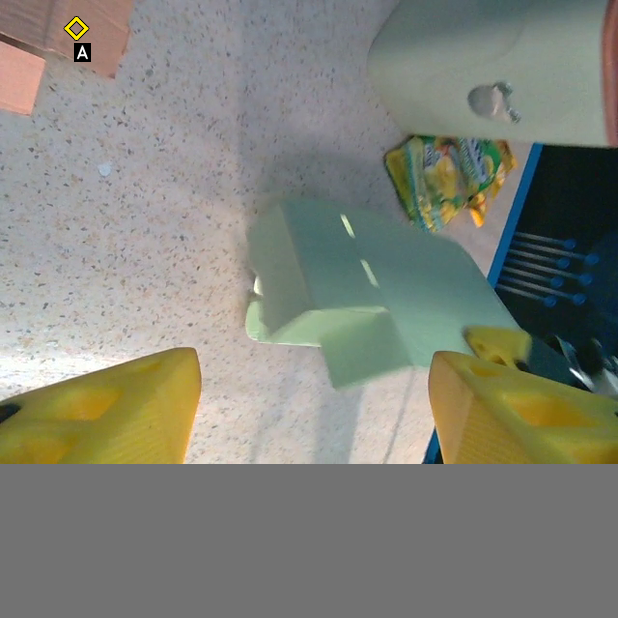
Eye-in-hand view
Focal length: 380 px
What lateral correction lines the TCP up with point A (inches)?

5.3 inches left.

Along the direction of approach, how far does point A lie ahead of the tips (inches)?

6.5 inches.

